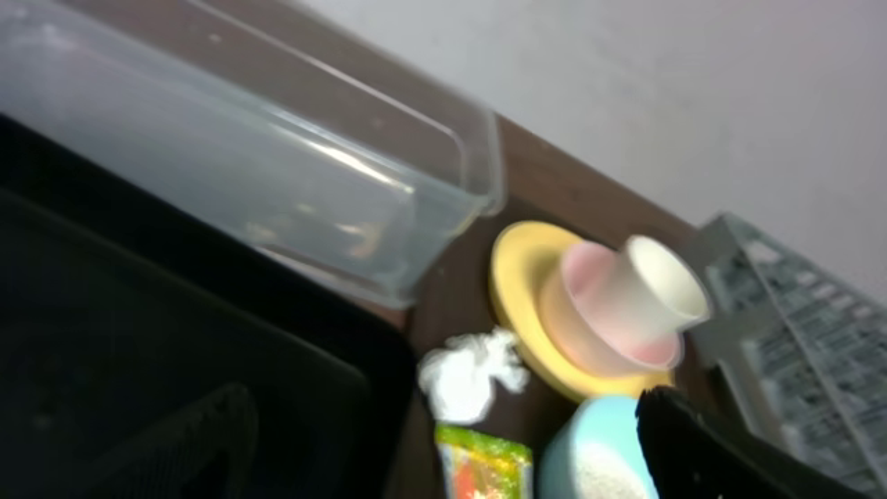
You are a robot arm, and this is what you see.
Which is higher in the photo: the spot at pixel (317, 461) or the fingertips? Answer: the fingertips
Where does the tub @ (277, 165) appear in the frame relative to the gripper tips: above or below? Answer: above
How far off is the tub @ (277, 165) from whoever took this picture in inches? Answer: 9.4 inches
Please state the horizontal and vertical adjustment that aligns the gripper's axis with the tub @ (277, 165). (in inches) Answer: left 3.5 inches; up 0.3 inches
